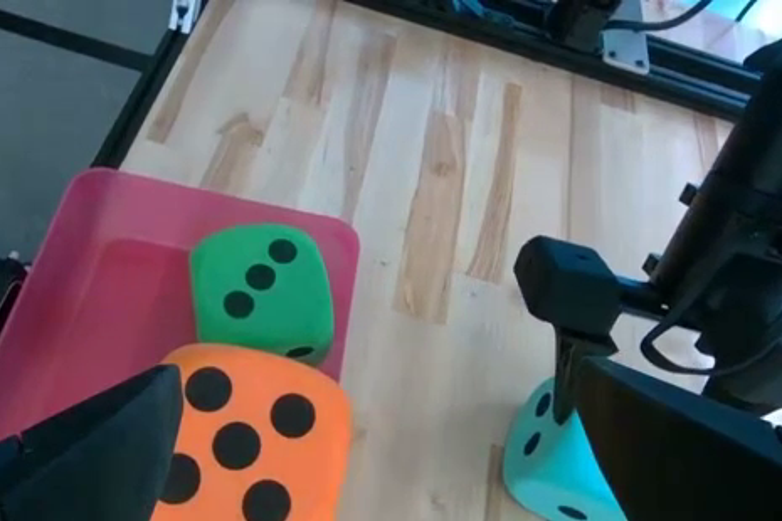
**Question:** A caption banner slides in from one edge of the photo. From which edge, bottom or top, must it come to cover the green die at column 263, row 293 before the orange-red die at column 246, row 468? Return JSON.
**Answer:** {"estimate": "top"}

**Question:** To centre the orange-red die at column 246, row 468 in view, should the wrist camera pan left or right? Return JSON.
**Answer:** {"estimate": "left"}

**Question:** With a dark bar growing down from the image's top, would the orange-red die at column 246, row 468 stay uncovered longer than the green die at column 263, row 293? Return JSON.
**Answer:** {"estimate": "yes"}

**Question:** If the image were rotated by four quarter turns, would the orange-red die at column 246, row 468 sit on the left or right? Return JSON.
**Answer:** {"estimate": "left"}

